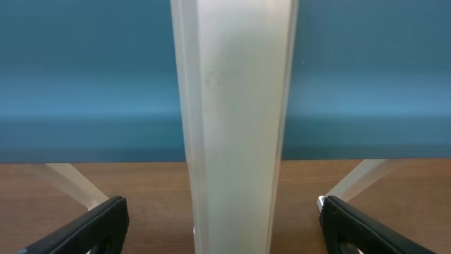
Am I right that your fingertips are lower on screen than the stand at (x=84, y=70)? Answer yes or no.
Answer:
Yes.
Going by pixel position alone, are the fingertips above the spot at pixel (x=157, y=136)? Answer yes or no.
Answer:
No.
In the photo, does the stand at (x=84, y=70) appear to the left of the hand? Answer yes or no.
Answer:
Yes.
